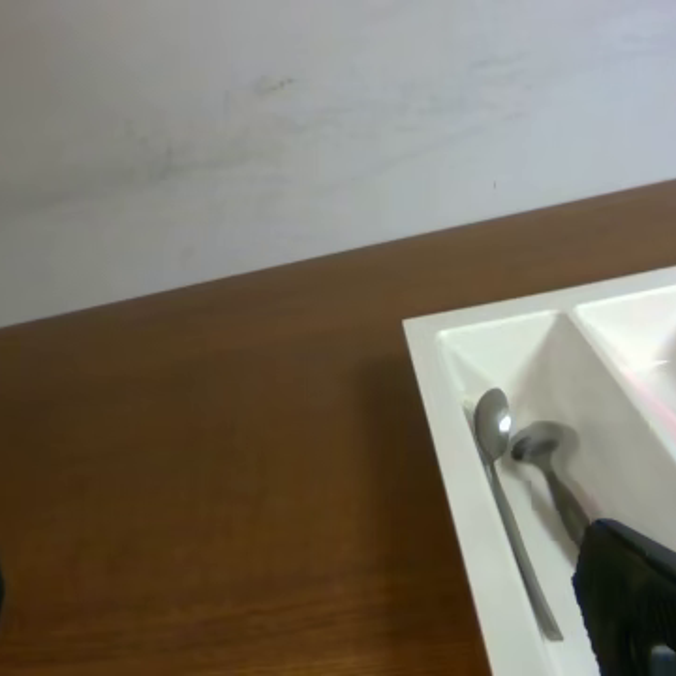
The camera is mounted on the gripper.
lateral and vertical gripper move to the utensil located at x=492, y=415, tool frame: right: 4.2in and down: 4.3in
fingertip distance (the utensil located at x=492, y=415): 10.0in
